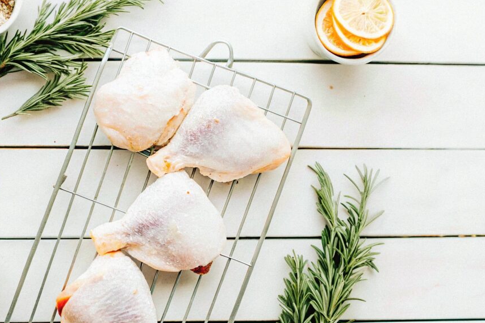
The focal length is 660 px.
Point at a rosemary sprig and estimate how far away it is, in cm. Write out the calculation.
Position in the image: (55, 92)
Endpoints: (2, 118), (83, 78)
Size in pixels = √((83 - 2)² + (118 - 78)²) = 90 px
Physical size ≈ 8.2 cm
Distance = focal length · physical size / size in pixels = 660 · 8.2 / 90 = 60.1 cm
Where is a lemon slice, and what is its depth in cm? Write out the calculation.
Position in the image: (358, 41)
Endpoints: (334, 29), (380, 47)
Size in pixels = √((380 - 334)² + (47 - 29)²) = 49 px
Physical size ≈ 4.3 cm
Distance = focal length · physical size / size in pixels = 660 · 4.3 / 49 = 57.9 cm
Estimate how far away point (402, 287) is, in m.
0.63
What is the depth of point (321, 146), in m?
0.62
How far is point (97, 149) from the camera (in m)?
0.60
